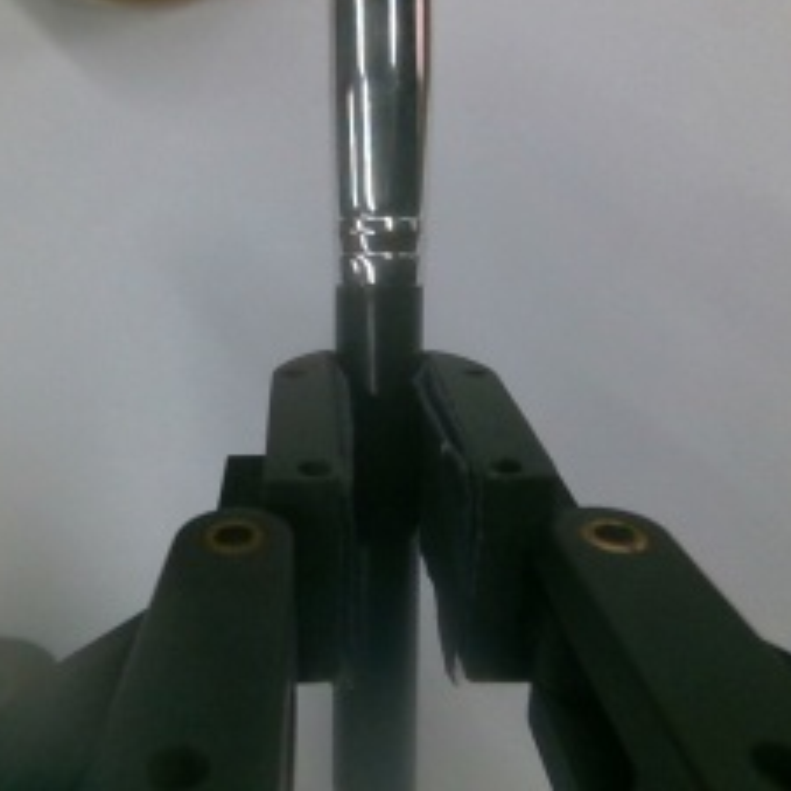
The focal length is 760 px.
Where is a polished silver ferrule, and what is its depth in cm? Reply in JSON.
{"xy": [379, 243], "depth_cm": 8.6}
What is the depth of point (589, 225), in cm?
21.4
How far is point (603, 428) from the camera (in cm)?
18.4
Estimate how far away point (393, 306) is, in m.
0.087
